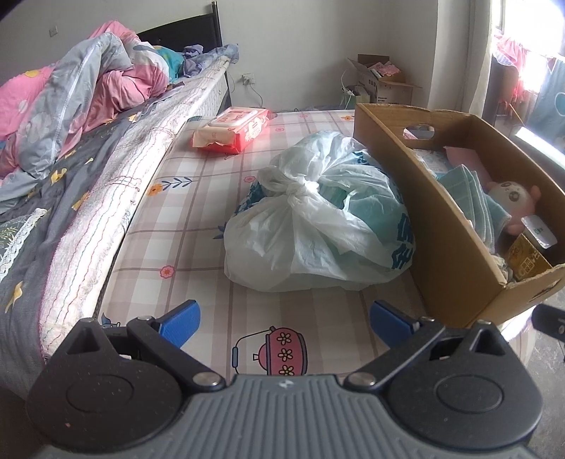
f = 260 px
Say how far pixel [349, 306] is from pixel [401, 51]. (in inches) 79.3 inches.
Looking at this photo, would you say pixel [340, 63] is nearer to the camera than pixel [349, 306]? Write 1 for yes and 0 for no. 0
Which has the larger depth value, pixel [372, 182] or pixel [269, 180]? Pixel [269, 180].
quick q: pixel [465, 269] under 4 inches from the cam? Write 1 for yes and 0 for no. 0
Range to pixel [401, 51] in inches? 55.8 inches.
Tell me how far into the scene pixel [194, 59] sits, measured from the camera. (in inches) 48.8 inches.
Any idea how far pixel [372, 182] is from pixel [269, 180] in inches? 4.9 inches.
